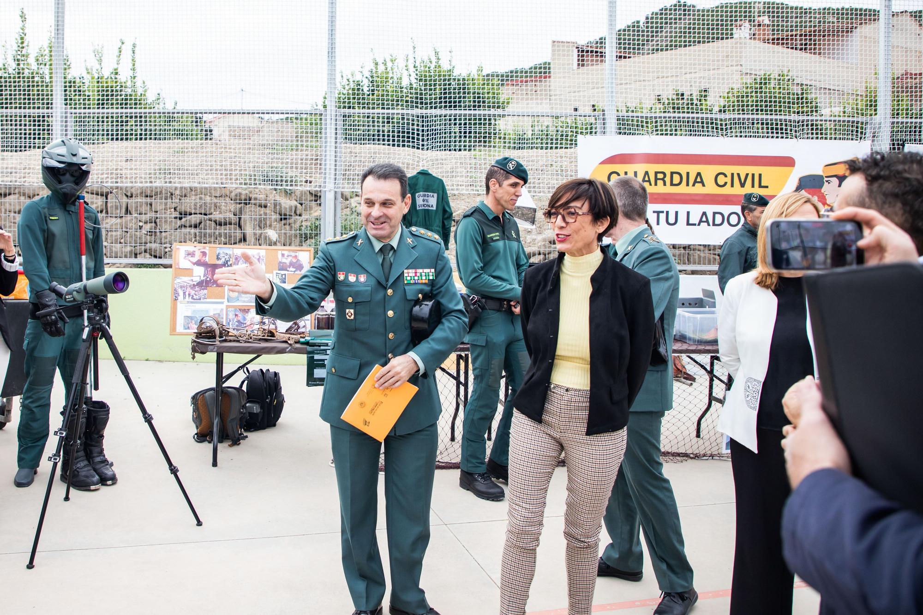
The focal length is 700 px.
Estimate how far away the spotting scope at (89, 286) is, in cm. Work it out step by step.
Endpoints: (52, 291), (129, 279)
Actual span ≈ 36.9 cm
Apparent span = √((129 - 52)² + (291 - 279)²) = 78 px
Depth = focal length × actual span / apparent span = 700 × 36.9 / 78 = 331.2 cm
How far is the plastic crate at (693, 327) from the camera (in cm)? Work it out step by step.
Endpoints: (675, 325), (717, 325)
Actual span ≈ 30.0 cm
Apparent span = 717 - 675 = 42 px
Depth = focal length × actual span / apparent span = 700 × 30.0 / 42 = 500.0 cm
